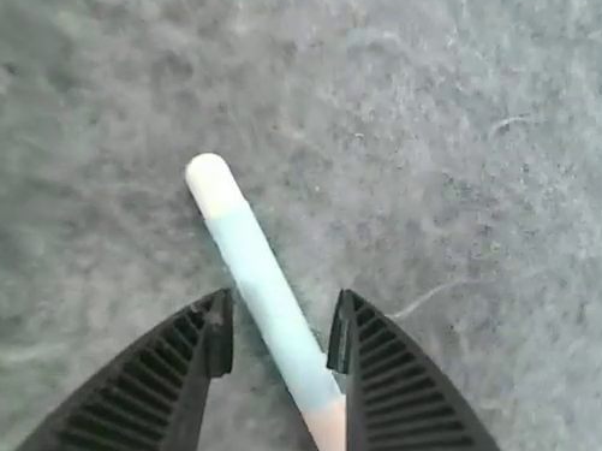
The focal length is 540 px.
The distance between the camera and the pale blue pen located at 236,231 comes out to 14.9 cm.
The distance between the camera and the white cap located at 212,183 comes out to 14.9 cm.
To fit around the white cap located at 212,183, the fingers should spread 1.2 cm.
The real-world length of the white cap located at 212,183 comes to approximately 1.8 cm.
